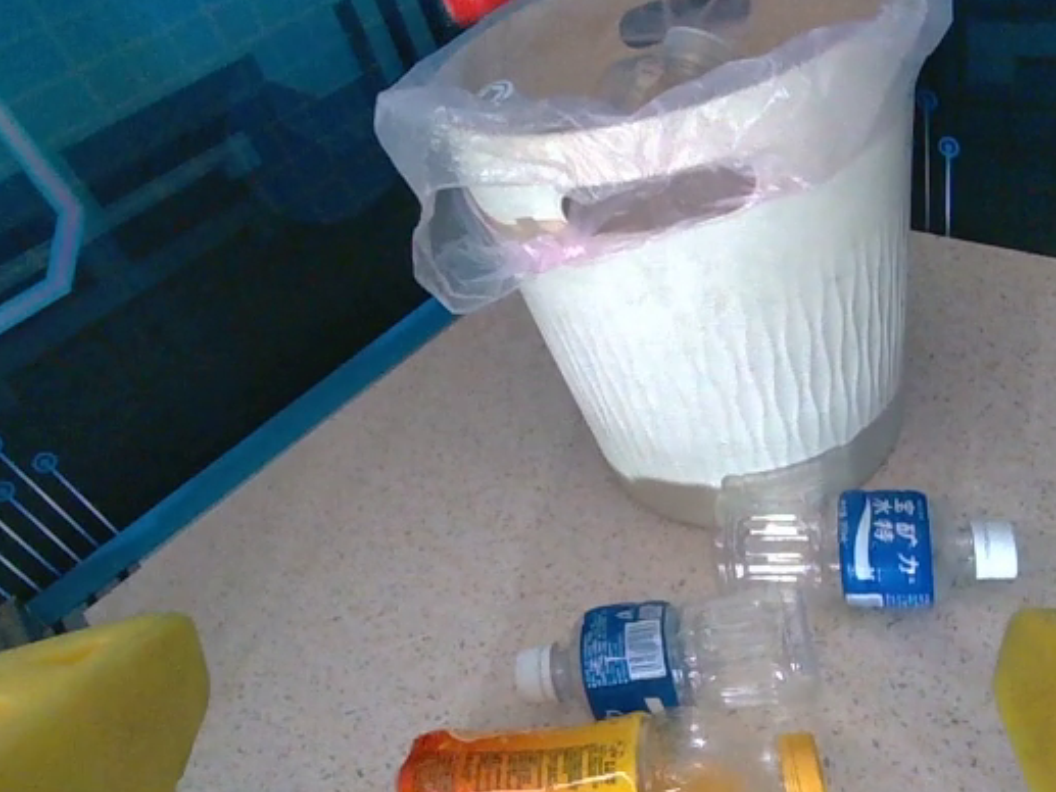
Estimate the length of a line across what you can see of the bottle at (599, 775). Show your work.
Physical span: about 20.2 cm
Edges: (399, 775), (822, 775)
Apparent span = 822 - 399 = 423 px
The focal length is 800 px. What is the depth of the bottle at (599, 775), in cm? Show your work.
Depth = focal length * physical span / apparent span = 800 * 20.2 / 423 = 38.2 cm
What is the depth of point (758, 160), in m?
0.33
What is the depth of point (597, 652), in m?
0.41
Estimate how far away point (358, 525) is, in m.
0.63
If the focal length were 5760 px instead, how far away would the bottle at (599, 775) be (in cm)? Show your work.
Depth = focal length * physical span / apparent span = 5760 * 20.2 / 423 = 275.1 cm
